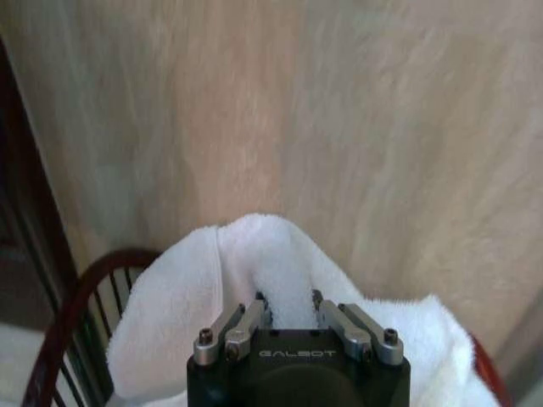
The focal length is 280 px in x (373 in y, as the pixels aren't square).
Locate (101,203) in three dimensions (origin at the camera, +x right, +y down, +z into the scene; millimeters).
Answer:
(-196, -4, 308)

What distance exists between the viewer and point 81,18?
0.23 metres

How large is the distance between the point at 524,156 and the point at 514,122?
0.03 m

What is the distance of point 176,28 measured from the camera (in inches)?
8.55

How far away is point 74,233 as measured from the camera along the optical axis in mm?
315

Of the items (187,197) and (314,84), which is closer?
(314,84)

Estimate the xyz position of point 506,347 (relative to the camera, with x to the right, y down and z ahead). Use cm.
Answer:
(25.3, 11.4, 29.7)

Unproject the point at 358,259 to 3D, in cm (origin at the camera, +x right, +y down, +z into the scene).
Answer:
(8.7, 3.9, 28.6)

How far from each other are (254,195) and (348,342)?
0.17 metres

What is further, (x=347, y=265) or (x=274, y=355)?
(x=347, y=265)

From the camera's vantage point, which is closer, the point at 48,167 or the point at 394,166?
the point at 394,166

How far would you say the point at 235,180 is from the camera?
0.27 meters

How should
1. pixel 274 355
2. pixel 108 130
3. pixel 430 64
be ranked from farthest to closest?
pixel 108 130, pixel 430 64, pixel 274 355

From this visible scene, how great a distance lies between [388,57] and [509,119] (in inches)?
3.98

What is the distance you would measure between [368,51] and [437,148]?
8.5cm

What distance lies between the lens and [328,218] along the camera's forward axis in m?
0.27

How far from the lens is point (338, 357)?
0.12 metres

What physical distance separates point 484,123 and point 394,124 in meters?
0.07

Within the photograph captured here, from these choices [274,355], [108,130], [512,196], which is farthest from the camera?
[108,130]

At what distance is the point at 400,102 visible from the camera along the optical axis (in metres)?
0.21

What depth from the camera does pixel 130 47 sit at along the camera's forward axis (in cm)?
22.9

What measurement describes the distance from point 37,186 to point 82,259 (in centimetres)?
9.0

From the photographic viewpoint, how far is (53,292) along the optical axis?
0.32 m
